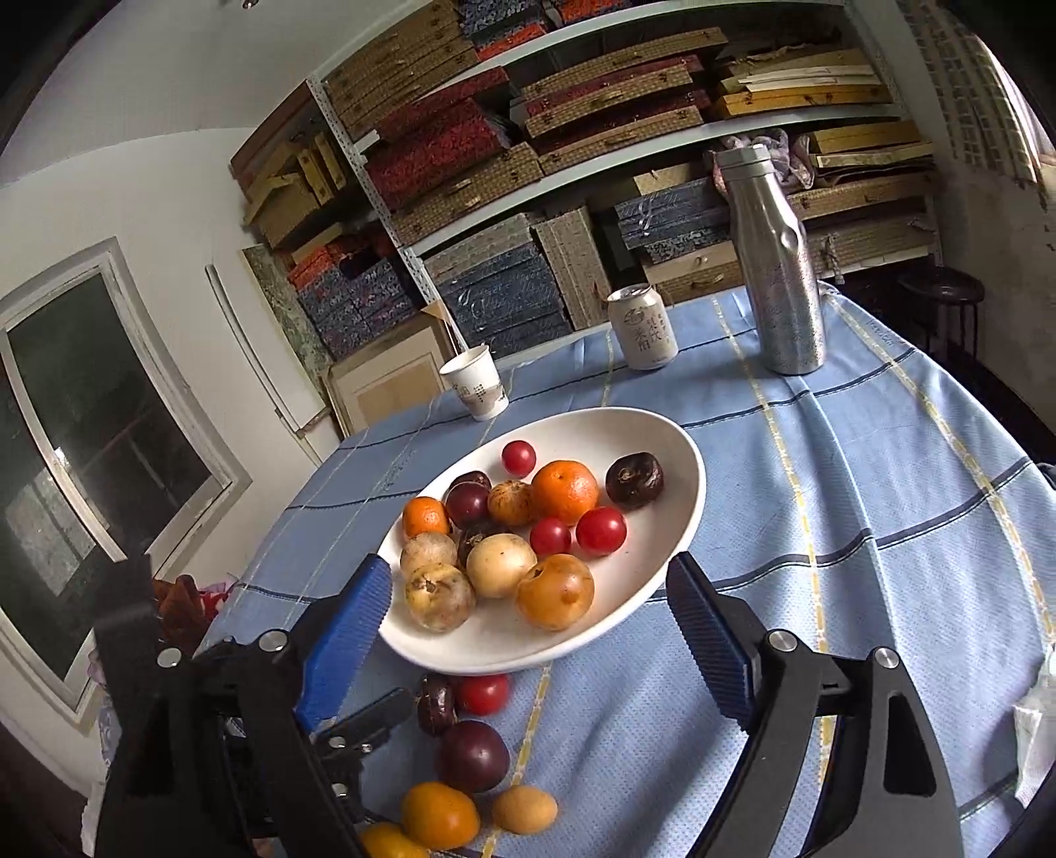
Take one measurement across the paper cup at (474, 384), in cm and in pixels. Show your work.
Actual size ≈ 6.0 cm
Edge pixels: (456, 392), (499, 376)
Size in the image = √((499 − 456)² + (392 − 376)²) = 46 px
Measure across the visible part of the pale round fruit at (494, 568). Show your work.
Actual size ≈ 4.5 cm
Edge pixels: (476, 593), (519, 536)
Size in the image = √((519 − 476)² + (593 − 536)²) = 71 px
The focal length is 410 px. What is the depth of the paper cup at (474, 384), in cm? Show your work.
Depth = focal length × actual size / size in the image = 410 × 6.0 / 46 = 53.5 cm
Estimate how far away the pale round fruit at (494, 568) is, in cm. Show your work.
Depth = focal length × actual size / size in the image = 410 × 4.5 / 71 = 26.0 cm
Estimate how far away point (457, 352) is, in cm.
136.3
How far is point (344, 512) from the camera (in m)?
0.502
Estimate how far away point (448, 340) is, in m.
1.322
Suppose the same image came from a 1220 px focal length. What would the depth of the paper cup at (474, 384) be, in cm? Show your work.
Depth = focal length × actual size / size in the image = 1220 × 6.0 / 46 = 159.1 cm
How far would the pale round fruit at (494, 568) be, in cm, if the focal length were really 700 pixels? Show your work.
Depth = focal length × actual size / size in the image = 700 × 4.5 / 71 = 44.4 cm
